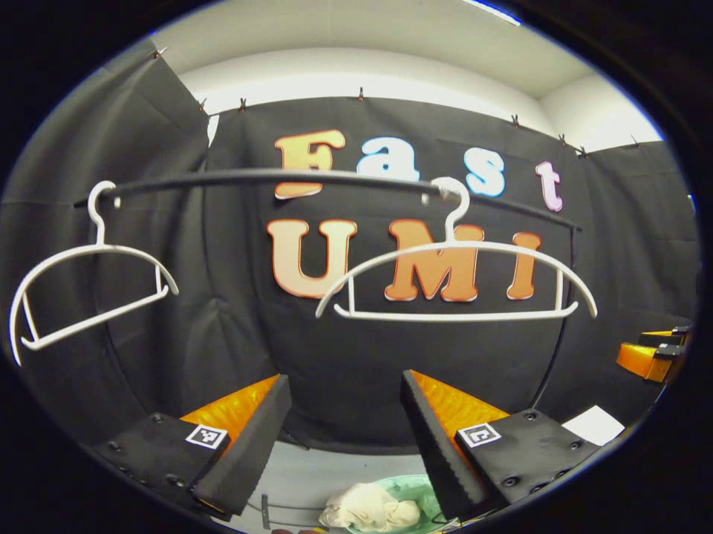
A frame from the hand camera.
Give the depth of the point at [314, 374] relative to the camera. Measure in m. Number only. 0.929
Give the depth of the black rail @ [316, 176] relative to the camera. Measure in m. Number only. 0.229
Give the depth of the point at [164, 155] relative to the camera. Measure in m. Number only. 0.546
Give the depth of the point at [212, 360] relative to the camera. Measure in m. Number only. 0.724
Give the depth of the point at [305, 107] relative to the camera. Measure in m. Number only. 0.878
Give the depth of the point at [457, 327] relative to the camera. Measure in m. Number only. 0.843
